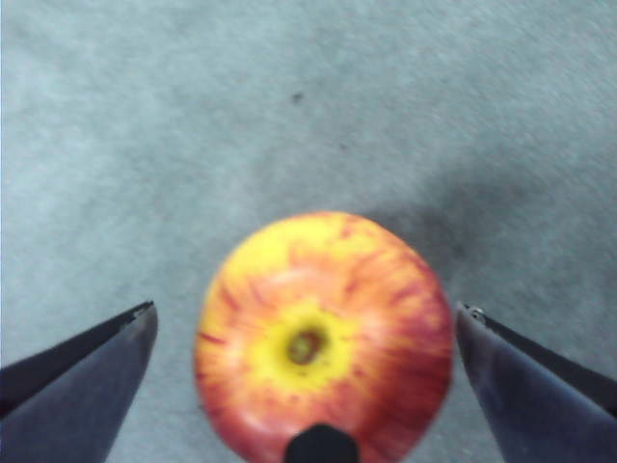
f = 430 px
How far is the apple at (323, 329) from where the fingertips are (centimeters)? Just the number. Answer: 3.6
